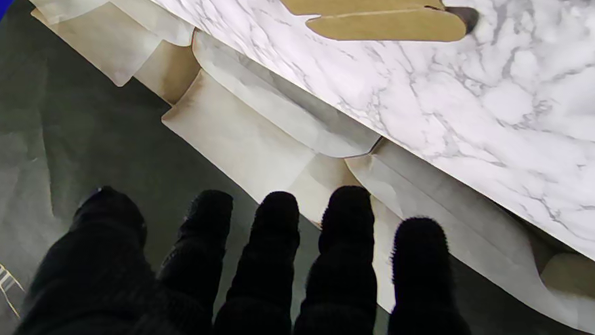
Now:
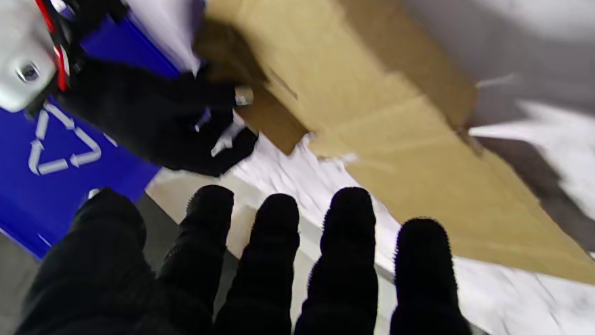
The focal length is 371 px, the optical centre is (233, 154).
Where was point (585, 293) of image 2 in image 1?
[434, 50]
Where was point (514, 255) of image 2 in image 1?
[381, 21]
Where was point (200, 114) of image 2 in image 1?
out of view
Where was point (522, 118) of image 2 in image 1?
out of view
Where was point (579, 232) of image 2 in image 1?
out of view
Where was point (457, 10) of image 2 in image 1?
out of view
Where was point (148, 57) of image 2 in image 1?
out of view
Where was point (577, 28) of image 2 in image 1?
out of view
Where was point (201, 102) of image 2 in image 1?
out of view
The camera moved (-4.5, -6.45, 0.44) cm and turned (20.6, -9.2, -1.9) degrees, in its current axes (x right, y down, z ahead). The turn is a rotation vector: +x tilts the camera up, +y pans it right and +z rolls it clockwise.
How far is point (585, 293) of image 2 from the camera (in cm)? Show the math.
In image 1: (434, 50)
Lens distortion: too large to triangulate
Depth ≈ 22.9 cm
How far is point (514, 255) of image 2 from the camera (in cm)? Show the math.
In image 1: (381, 21)
Lens distortion: small
Without the rotation = (381, 21) rotated by (-20.6, 9.2, 1.9) degrees = (447, 161)
Parallax in y = 161 - 255 = -94 px
Pixels from centre = 161 - 154 = 7 px
Depth = (focal length × move down - pixels from centre × move ahead) / parallax = (371 × (-6.45) - 7 × 0.44) / (-94) = (-2392.95 - 3.08) / (-94) = -2396.03 / (-94) = 25.5 cm
